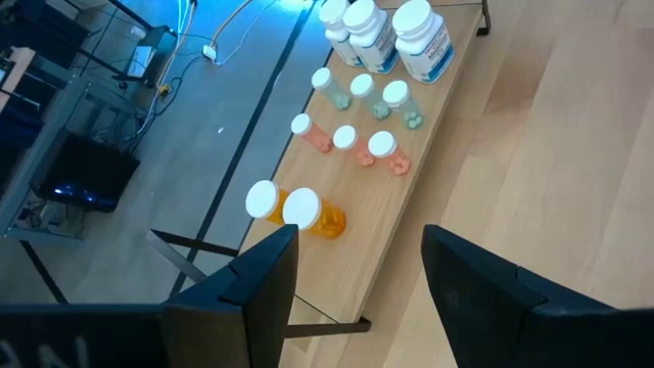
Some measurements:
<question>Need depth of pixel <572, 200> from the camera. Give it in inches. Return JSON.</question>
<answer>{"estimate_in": 12.5}</answer>
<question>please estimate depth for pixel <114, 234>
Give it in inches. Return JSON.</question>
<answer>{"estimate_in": 92.7}</answer>
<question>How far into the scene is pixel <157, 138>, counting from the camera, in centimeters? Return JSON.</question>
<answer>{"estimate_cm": 251.8}</answer>
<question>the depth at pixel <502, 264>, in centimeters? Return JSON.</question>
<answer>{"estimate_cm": 7.5}</answer>
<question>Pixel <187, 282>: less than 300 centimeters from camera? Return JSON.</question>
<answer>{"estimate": true}</answer>
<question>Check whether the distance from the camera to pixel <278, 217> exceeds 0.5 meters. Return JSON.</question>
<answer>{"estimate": false}</answer>
